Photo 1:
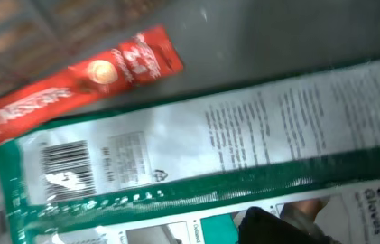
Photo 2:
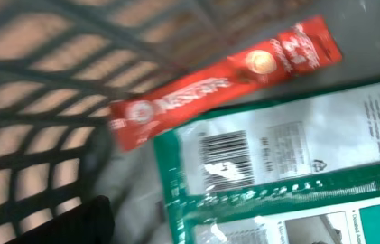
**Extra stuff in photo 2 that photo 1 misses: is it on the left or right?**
Left

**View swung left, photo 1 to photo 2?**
Yes

